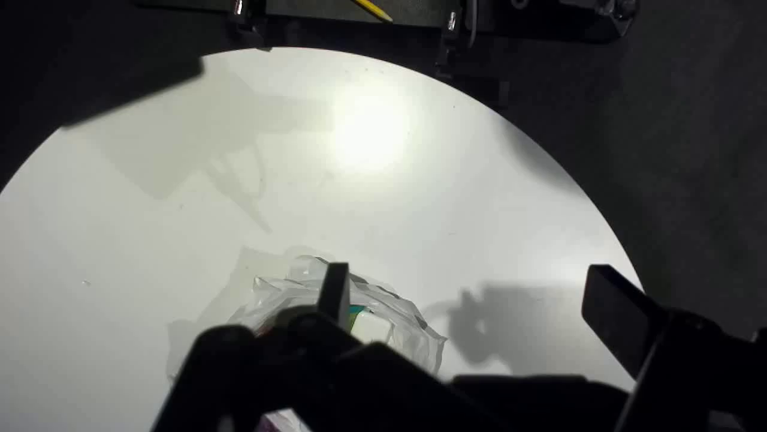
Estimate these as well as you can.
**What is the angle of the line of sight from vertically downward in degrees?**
8°.

